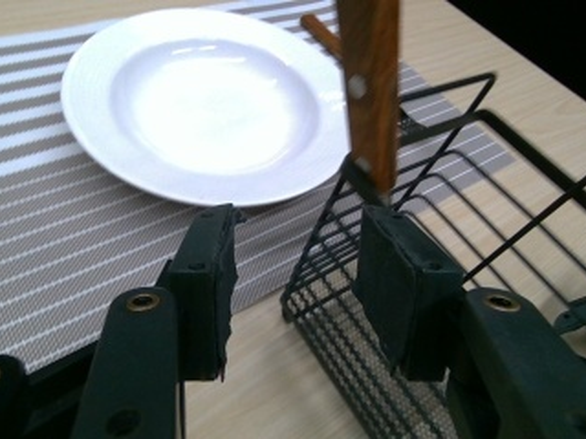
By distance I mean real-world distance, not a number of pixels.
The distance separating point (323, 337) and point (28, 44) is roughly 332 millimeters.
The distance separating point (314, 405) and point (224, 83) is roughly 250 millimeters.
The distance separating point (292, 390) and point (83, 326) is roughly 116 millimeters.
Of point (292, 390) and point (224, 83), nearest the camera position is point (292, 390).
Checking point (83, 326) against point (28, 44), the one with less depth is point (83, 326).
